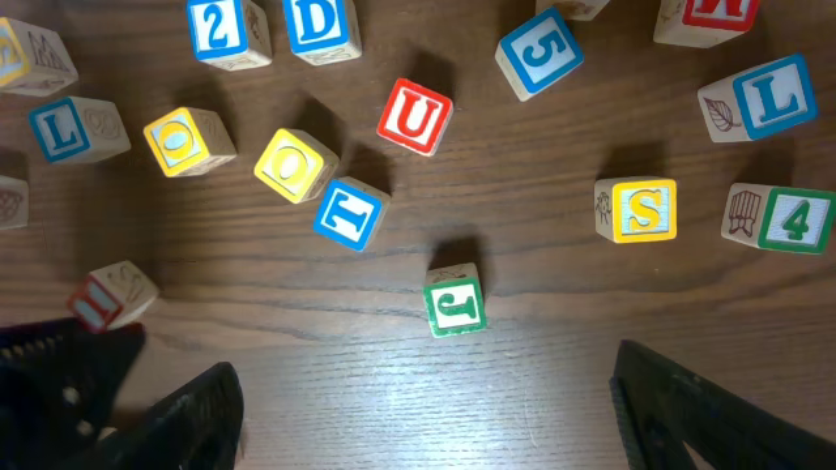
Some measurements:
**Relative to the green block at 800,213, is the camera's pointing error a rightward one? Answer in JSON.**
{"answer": "no"}

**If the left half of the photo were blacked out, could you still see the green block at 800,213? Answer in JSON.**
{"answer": "yes"}

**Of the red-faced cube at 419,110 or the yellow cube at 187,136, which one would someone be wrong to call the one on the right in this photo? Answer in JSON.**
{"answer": "the yellow cube"}

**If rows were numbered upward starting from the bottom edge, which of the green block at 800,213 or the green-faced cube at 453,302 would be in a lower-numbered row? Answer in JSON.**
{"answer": "the green-faced cube"}

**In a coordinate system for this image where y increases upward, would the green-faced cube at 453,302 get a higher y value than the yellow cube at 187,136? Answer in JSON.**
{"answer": "no"}

